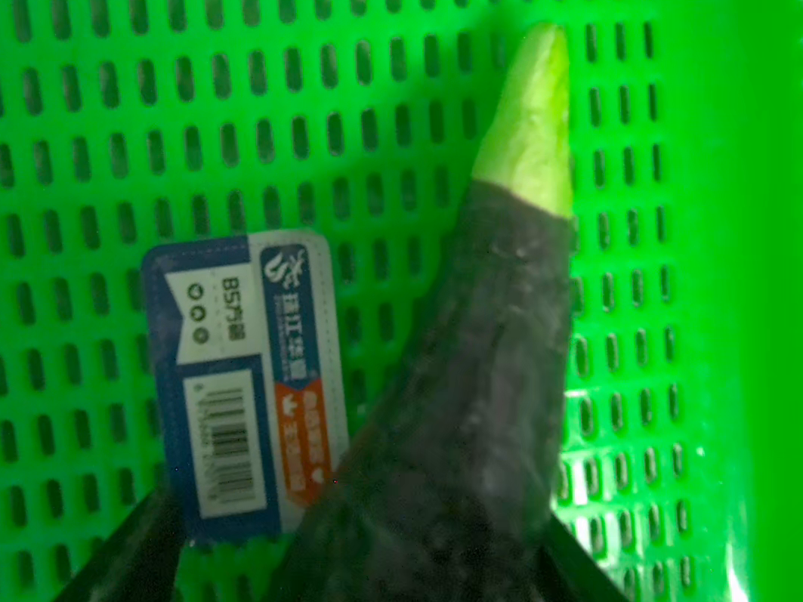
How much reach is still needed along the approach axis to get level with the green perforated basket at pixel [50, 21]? ~5.2 centimetres.
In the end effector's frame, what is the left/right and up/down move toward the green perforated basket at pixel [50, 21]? Left by 6.4 centimetres; up by 7.6 centimetres.
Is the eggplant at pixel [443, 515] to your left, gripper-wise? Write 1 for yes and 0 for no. 0
